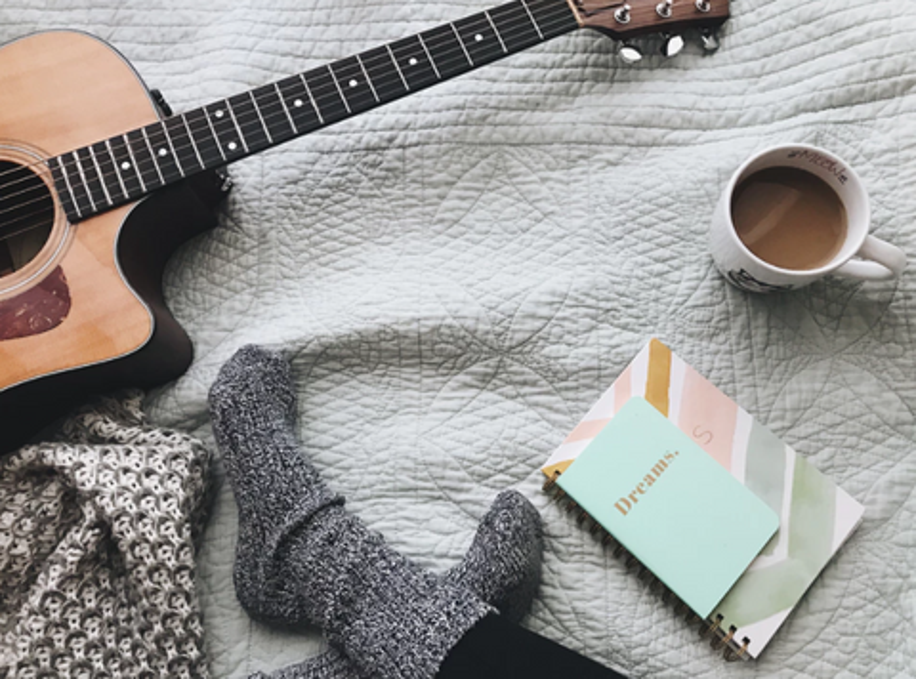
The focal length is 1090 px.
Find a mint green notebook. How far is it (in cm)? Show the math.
Location: (670, 504)
Edges: (596, 437), (741, 573)
Size in pixels = √((741 − 596)² + (573 − 437)²) = 199 px
Real size ≈ 15.3 cm
Depth = focal length × real size ÷ size in pixels = 1090 × 15.3 ÷ 199 = 83.8 cm
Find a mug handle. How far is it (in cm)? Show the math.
Location: (878, 264)
Edges: (834, 271), (905, 256)
Size in pixels = √((905 − 834)² + (271 − 256)²) = 73 px
Real size ≈ 5.3 cm
Depth = focal length × real size ÷ size in pixels = 1090 × 5.3 ÷ 73 = 79.1 cm
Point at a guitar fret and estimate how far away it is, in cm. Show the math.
Location: (105, 172)
Edges: (96, 144), (117, 203)
Size in pixels = √((117 − 96)² + (203 − 144)²) = 63 px
Real size ≈ 4.7 cm
Depth = focal length × real size ÷ size in pixels = 1090 × 4.7 ÷ 63 = 81.3 cm
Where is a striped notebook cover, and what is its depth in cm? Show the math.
Location: (756, 470)
Edges: (634, 359), (810, 584)
Size in pixels = √((810 − 634)² + (584 − 359)²) = 286 px
Real size ≈ 22.1 cm
Depth = focal length × real size ÷ size in pixels = 1090 × 22.1 ÷ 286 = 84.2 cm
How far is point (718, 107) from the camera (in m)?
0.895
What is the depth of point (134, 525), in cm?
81.2
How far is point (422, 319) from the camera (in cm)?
87.1
